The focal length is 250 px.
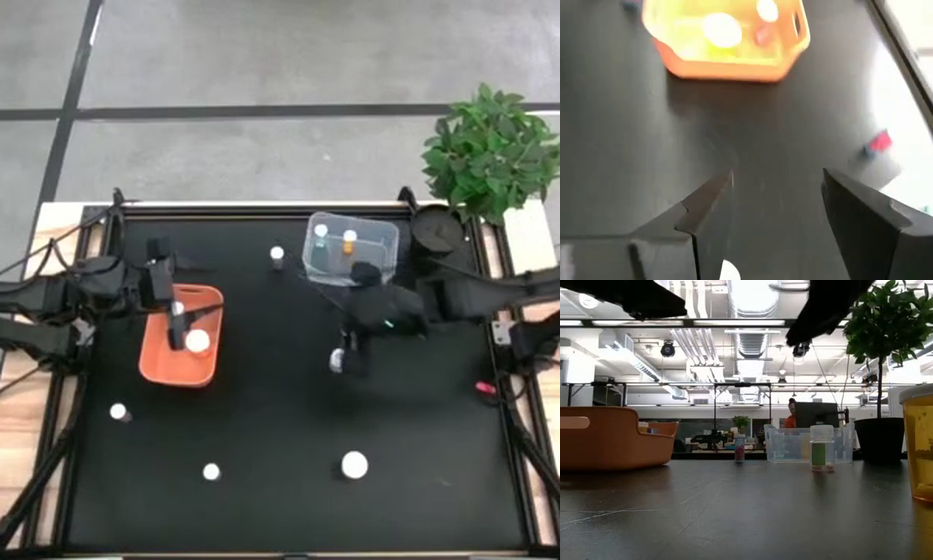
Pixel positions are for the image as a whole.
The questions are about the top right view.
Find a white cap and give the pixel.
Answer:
[731,272]

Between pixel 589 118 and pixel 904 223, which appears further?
pixel 589 118

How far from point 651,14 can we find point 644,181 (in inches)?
7.96

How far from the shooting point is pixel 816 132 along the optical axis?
34.9 centimetres

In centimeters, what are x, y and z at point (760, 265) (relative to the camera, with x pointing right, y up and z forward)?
(1.5, -13.1, 26.5)

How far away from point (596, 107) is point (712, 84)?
0.491ft

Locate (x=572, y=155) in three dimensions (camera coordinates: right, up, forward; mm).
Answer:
(-194, -18, 291)

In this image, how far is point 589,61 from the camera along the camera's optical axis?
1.152 ft

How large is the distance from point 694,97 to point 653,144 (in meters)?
0.084

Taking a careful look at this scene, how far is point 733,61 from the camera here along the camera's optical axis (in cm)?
32.4

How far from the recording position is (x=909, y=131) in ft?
1.219

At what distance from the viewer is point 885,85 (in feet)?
1.343

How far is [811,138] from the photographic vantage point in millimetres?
344

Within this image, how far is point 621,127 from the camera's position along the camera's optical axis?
0.315 meters

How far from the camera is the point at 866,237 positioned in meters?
0.070

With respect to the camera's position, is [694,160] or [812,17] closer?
[694,160]

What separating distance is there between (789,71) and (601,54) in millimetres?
273

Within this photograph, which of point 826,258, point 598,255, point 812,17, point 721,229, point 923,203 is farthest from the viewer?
point 812,17
